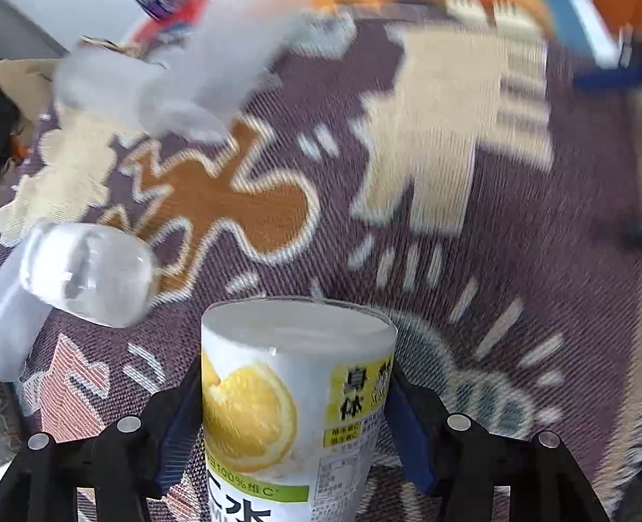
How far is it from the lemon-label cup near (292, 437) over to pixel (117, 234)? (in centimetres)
16.8 centimetres
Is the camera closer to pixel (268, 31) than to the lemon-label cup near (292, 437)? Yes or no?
No
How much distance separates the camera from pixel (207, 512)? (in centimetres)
15.4 centimetres
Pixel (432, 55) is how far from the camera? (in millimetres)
208 millimetres
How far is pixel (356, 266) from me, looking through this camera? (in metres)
0.180 metres
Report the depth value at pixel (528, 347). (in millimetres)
146 millimetres
